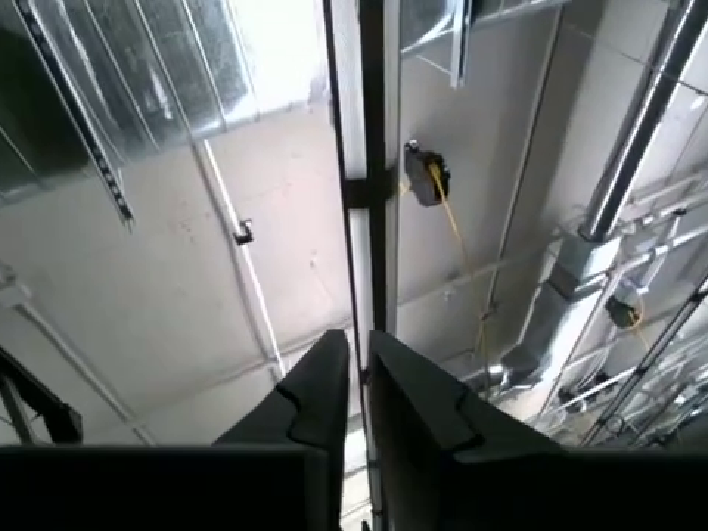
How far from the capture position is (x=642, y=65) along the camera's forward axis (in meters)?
2.908

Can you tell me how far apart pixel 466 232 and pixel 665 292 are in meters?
3.066

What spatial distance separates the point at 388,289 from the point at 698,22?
2157 millimetres

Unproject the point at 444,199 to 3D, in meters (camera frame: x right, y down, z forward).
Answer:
(0.451, -0.330, 2.473)

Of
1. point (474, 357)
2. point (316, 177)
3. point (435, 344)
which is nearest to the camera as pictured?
point (316, 177)

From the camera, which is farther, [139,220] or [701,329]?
[701,329]

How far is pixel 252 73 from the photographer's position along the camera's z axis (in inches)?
59.60

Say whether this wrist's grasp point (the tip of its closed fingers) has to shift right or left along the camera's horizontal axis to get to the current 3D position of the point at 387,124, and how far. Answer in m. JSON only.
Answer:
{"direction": "right", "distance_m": 0.091}

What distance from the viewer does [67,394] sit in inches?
108.38

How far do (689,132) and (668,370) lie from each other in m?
3.343

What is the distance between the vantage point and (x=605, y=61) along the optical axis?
287.2 centimetres

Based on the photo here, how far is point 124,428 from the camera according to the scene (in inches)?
123.95

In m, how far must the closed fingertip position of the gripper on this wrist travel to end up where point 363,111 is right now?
1.296

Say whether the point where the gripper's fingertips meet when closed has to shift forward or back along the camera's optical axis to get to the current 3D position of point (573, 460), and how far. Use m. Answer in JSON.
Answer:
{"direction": "back", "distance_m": 0.073}

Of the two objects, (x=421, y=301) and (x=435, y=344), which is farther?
(x=435, y=344)

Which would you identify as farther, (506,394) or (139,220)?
(506,394)

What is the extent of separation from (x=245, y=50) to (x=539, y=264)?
3209 mm

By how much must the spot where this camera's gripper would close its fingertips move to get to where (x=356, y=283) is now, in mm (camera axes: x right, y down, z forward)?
(4, 55, 1824)

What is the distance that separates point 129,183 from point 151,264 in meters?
0.501

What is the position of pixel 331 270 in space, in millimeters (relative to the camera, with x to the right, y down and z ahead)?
(-148, 32, 2995)

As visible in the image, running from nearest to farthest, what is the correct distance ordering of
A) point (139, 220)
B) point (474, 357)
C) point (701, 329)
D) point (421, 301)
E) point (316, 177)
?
1. point (139, 220)
2. point (316, 177)
3. point (421, 301)
4. point (474, 357)
5. point (701, 329)

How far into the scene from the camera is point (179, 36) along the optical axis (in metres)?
1.351

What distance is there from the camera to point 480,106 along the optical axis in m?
2.693

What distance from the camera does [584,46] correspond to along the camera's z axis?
2.734m

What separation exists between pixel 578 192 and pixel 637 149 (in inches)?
21.44

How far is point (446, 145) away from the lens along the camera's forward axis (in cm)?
277.2

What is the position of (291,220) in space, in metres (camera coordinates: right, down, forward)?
(-0.346, -0.245, 2.614)
